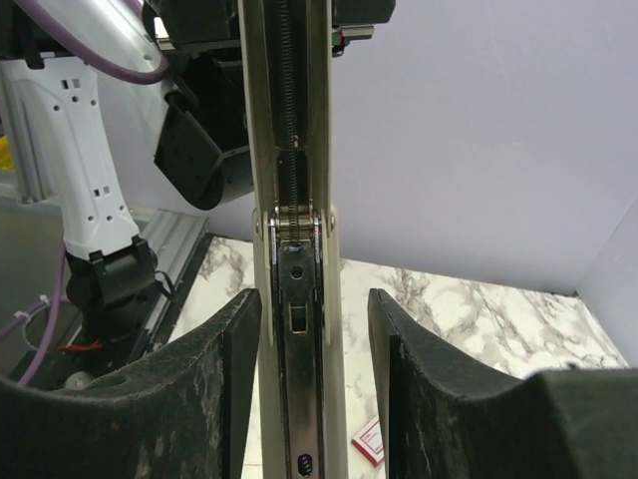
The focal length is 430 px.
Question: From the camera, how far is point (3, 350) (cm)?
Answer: About 51.7 centimetres.

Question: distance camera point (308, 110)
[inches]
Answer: Maybe 4.8 inches.

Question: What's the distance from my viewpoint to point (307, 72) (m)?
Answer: Maybe 0.117 metres.

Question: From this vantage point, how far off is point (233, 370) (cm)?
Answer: Close to 10.4 centimetres.

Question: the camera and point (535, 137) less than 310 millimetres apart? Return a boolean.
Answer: false

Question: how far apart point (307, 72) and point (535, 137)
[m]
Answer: I get 0.685 metres.

